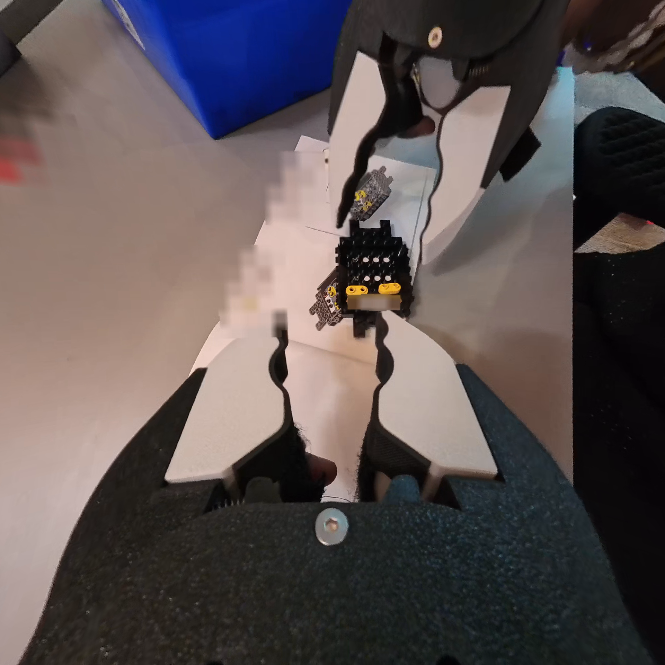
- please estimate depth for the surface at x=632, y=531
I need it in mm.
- 163 millimeters
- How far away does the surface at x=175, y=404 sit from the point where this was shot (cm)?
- 8.0 centimeters
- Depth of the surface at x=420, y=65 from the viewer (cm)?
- 15.0 centimeters
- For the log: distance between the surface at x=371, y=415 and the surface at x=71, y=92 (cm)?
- 40.7 centimeters
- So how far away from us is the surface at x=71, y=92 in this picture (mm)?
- 266 millimeters
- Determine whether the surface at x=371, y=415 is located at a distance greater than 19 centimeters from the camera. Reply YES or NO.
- NO
